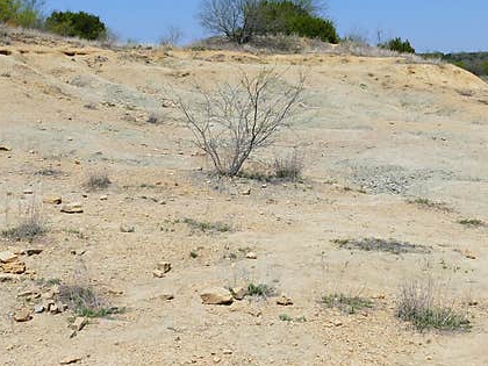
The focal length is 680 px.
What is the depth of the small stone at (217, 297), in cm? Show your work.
Edge pixels: (199, 296), (235, 296)
Physical span ≈ 28.7 cm
Span in the image = 235 - 199 = 36 px
Distance = focal length * physical span / span in the image = 680 * 28.7 / 36 = 542.1 cm
